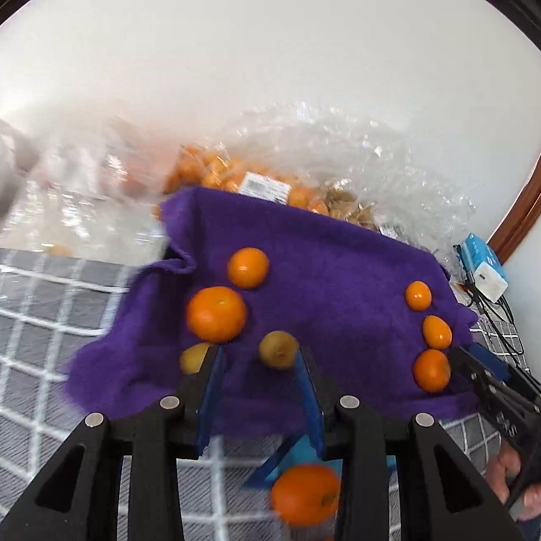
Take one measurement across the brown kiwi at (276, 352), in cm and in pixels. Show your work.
True size ≈ 2.5 cm
Edge pixels: (272, 367), (283, 331)
Size in pixels = √((283 − 272)² + (367 − 331)²) = 38 px
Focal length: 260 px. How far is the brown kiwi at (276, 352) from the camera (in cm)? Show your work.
Distance from the camera = focal length × true size / size in pixels = 260 × 2.5 / 38 = 17.1 cm
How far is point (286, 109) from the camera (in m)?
0.26
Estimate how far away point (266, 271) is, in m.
0.21
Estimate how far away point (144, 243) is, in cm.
19.4
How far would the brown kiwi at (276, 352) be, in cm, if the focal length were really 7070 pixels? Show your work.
Distance from the camera = focal length × true size / size in pixels = 7070 × 2.5 / 38 = 465.1 cm
